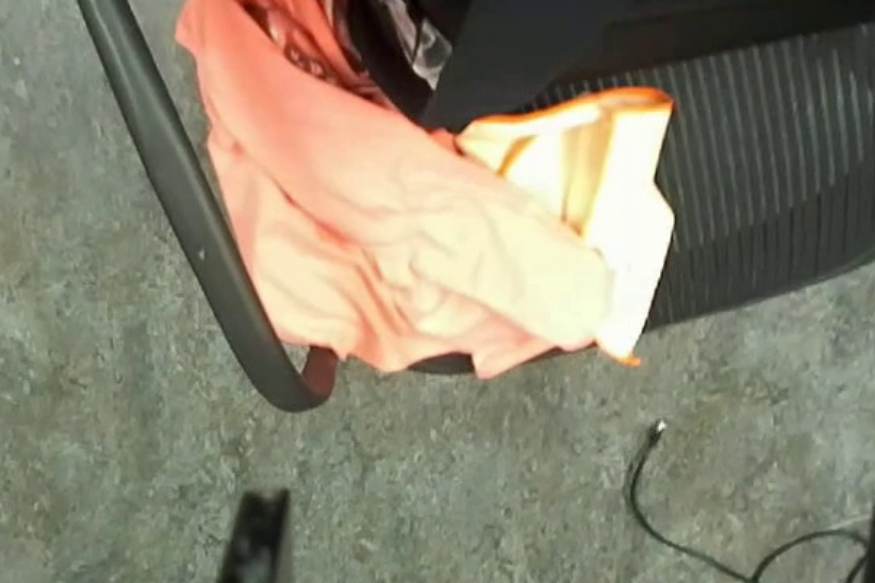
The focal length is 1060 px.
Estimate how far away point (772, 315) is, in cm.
144.9
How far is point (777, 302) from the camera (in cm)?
143.8
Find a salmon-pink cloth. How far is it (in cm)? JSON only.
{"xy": [415, 260], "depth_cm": 82.3}
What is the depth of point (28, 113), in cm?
134.8
